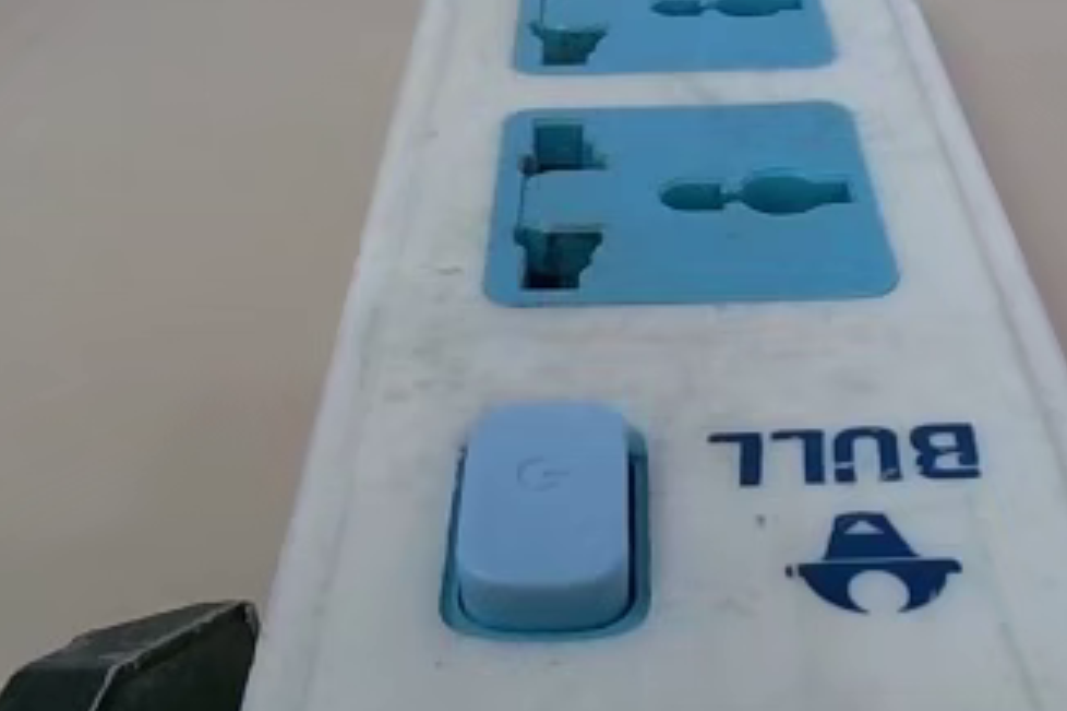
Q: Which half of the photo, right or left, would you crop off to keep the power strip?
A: left
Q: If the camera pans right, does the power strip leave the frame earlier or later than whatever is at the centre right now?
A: later
